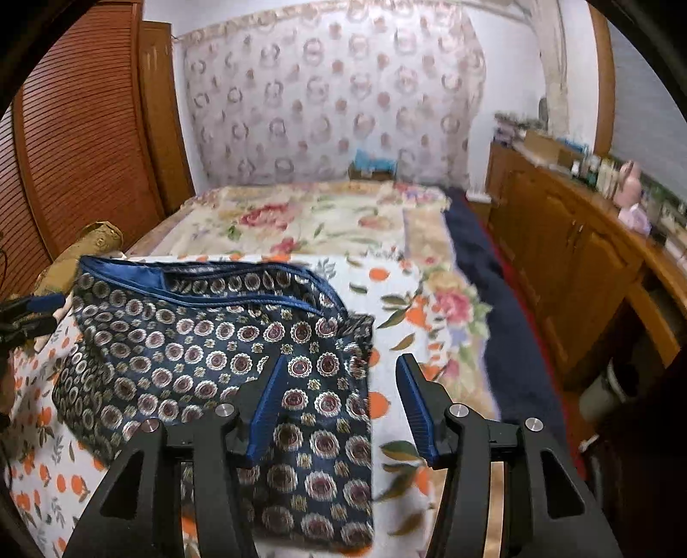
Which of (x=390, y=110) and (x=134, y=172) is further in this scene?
(x=390, y=110)

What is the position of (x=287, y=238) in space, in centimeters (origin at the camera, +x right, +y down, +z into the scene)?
(-15.9, -16.2, 76.5)

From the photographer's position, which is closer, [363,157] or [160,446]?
[160,446]

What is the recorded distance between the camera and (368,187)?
44.56 inches

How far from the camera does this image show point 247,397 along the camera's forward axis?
0.085 metres

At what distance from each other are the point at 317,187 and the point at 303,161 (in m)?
0.814

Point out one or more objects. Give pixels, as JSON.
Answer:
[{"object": "wooden cabinet", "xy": [571, 258]}, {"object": "wooden wardrobe", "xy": [77, 137]}]

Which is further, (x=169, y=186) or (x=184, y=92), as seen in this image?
(x=184, y=92)

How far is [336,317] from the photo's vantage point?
0.605ft

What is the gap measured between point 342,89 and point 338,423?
1933mm

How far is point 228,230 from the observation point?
82.4 centimetres

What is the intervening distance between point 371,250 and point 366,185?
23.88 inches

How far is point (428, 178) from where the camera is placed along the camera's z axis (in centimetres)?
173.3

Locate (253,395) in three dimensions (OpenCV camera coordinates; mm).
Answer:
(-31, 36, 86)

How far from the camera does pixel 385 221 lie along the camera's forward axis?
850mm

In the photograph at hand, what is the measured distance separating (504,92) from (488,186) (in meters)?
0.777

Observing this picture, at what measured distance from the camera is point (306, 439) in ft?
0.414

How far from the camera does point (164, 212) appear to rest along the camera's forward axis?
1097 millimetres
